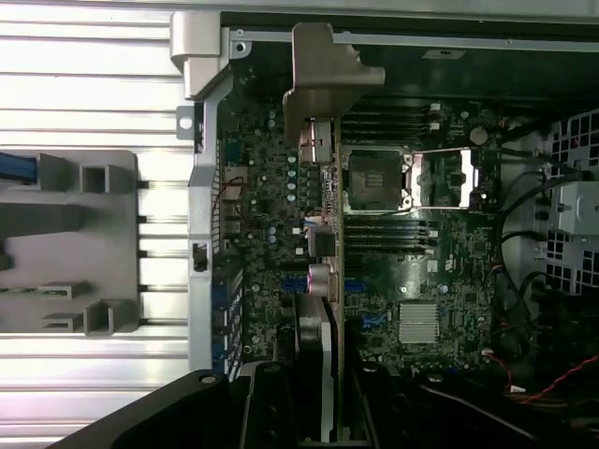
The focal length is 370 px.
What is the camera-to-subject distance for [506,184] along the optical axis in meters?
0.41

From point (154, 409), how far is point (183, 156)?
36.8 cm

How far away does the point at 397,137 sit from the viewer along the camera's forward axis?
1.317 ft

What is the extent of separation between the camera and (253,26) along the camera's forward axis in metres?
0.25

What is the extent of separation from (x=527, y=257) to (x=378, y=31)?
32.5cm

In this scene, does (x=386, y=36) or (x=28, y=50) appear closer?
(x=386, y=36)

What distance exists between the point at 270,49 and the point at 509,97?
0.28 meters

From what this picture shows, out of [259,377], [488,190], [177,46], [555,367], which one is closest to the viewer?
[259,377]

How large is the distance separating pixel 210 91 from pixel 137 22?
228 mm

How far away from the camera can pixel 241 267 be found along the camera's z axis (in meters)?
0.39

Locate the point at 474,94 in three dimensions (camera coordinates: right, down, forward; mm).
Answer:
(189, -143, 391)

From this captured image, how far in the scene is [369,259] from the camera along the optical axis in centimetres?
41.0

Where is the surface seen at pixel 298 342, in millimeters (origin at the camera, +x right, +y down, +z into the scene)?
(0, 38, 122)

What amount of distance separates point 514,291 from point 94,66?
0.53m

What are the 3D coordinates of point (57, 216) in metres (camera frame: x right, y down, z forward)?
(-0.247, -0.013, 0.373)

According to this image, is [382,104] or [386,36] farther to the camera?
[382,104]

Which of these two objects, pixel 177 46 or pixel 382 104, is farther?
pixel 382 104

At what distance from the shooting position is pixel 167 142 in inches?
16.37

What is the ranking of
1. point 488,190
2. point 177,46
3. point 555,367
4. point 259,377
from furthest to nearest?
point 488,190
point 555,367
point 177,46
point 259,377

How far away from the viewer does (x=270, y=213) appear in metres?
0.40

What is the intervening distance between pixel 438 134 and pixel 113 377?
463mm

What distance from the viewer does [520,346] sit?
0.40 metres

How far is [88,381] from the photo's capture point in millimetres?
426
